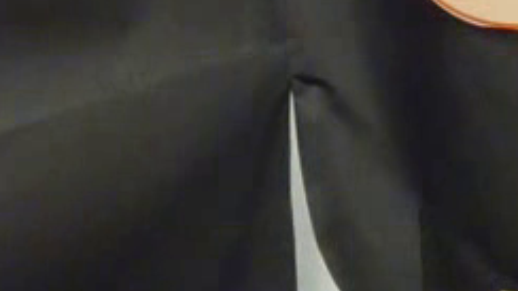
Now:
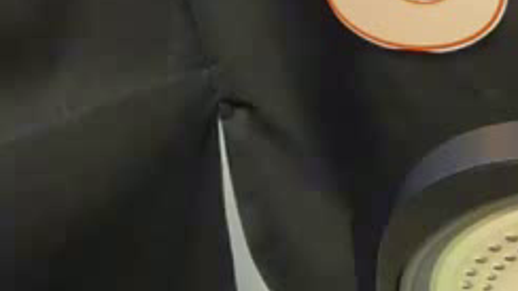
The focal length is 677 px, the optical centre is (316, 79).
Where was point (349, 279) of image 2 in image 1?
[414, 270]
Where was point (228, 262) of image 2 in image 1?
[289, 249]
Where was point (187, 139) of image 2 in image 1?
[257, 116]
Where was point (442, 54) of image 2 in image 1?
out of view
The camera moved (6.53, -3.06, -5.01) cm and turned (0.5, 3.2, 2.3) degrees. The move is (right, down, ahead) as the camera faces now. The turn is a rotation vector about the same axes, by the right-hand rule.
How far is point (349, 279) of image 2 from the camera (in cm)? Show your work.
Match in image 1: (414, 270)
Lens distortion: too large to triangulate
Depth ≈ 121.7 cm
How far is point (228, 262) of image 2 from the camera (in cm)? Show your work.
Match in image 1: (289, 249)
Lens distortion: too large to triangulate
Depth ≈ 125.5 cm
